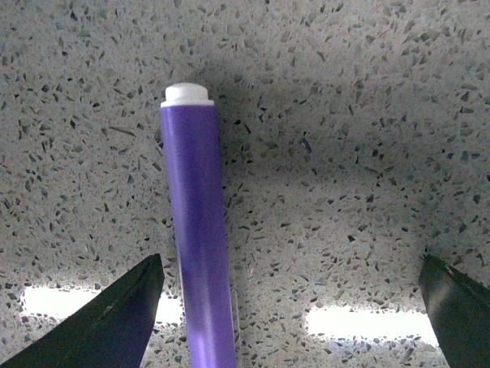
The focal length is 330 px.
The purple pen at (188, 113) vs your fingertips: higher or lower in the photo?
higher
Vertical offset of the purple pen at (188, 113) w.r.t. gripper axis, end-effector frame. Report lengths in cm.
up 4.6
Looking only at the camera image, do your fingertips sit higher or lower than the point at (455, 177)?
lower
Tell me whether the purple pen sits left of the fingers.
yes
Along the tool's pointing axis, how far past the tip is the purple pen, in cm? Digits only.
0.9
